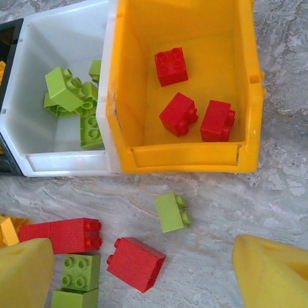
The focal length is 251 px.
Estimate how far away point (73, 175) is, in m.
0.265
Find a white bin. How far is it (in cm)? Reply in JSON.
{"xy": [66, 164], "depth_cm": 26.0}
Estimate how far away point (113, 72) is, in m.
0.222
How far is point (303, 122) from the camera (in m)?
0.235
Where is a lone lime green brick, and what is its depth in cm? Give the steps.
Location: (171, 211)
Edges: (167, 193), (177, 229)
Span in the image = sqrt((177 - 167)**2 + (229 - 193)**2) = 37 px
Physical span ~ 3.2 cm
Depth = focal length * physical span / span in the image = 251 * 3.2 / 37 = 21.7 cm
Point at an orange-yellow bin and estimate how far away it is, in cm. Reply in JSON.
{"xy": [184, 157], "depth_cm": 22.0}
